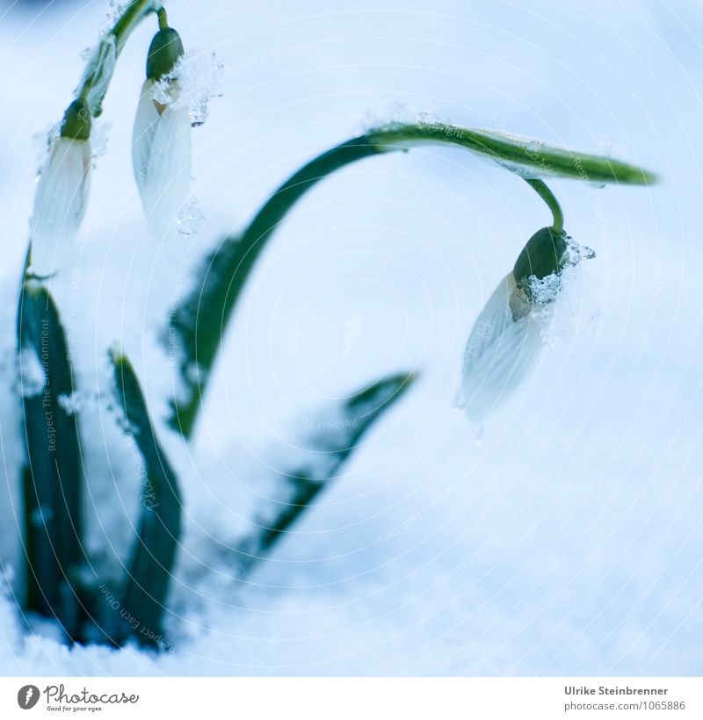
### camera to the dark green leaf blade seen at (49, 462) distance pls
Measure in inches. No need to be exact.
Its depth is about 4 inches.

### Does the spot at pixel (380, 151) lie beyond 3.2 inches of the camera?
Yes.

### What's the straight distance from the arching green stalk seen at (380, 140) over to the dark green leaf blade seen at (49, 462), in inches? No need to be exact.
2 inches or so.

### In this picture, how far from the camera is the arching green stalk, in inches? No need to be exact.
It's 4 inches away.

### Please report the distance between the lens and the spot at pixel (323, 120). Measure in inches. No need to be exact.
About 4 inches.

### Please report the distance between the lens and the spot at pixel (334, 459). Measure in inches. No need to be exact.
Maybe 4 inches.

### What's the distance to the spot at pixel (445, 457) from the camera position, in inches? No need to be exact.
The camera is 4 inches from the spot at pixel (445, 457).

